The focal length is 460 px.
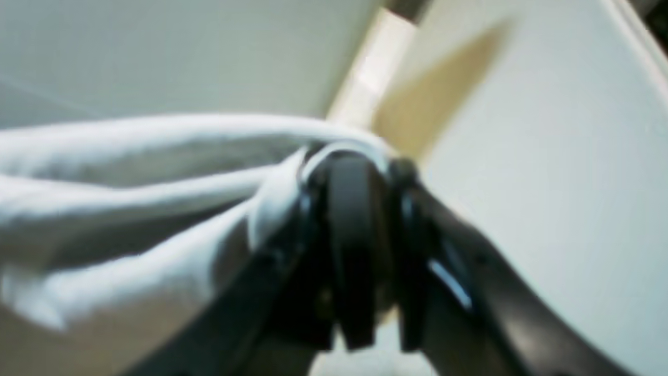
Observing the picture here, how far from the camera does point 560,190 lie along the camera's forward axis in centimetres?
32.1

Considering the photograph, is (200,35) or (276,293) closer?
(276,293)

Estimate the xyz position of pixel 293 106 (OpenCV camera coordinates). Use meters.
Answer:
(-0.038, -0.080, 0.470)

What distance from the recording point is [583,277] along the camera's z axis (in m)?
0.278

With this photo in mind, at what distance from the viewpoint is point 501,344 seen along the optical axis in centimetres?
6.1

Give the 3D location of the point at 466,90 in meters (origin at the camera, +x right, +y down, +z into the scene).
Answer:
(0.154, -0.111, 0.521)

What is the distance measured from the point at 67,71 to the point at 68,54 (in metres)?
0.020

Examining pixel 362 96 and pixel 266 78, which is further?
pixel 362 96

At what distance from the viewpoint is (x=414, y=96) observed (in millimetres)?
691

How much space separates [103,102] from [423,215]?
20.27 inches

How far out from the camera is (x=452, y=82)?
565mm

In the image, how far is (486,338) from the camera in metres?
0.067

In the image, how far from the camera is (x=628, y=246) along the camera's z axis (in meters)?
0.251

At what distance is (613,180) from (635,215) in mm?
31

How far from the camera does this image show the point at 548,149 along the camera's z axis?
347 millimetres

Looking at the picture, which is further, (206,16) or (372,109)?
(372,109)

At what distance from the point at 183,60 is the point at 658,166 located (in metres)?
0.411

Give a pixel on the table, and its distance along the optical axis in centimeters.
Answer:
[579, 173], 30.6 centimeters

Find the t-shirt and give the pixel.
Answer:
[55,199]
